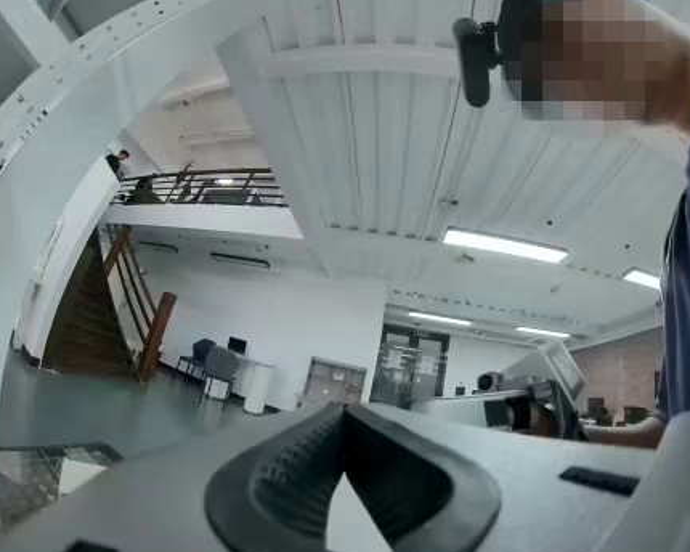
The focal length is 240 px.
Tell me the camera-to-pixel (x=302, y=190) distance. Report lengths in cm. 215
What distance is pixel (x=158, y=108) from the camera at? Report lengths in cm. 449
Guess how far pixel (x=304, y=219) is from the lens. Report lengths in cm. 254
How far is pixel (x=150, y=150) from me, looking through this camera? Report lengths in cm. 482
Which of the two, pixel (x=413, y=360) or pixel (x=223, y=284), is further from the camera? pixel (x=413, y=360)
